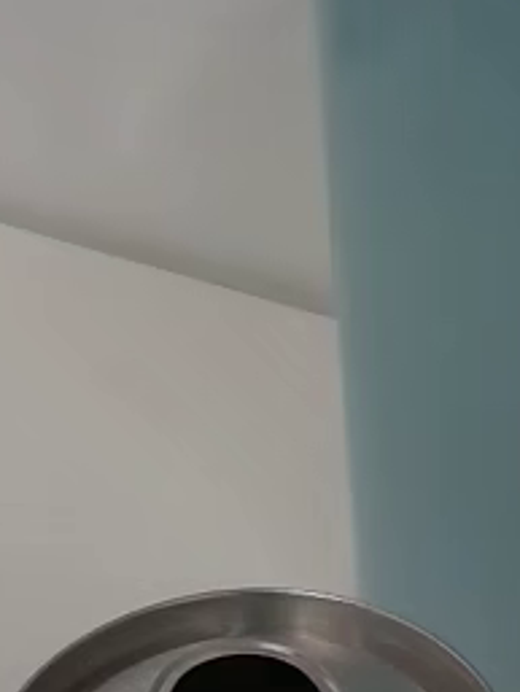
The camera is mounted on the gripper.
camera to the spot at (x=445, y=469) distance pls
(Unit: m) 0.205 metres
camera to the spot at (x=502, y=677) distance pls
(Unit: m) 0.215 metres
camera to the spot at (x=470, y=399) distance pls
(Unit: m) 0.193 metres
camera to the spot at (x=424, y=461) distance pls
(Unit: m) 0.210 metres
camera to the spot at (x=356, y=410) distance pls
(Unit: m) 0.232 metres
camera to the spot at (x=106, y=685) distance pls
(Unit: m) 0.122 metres
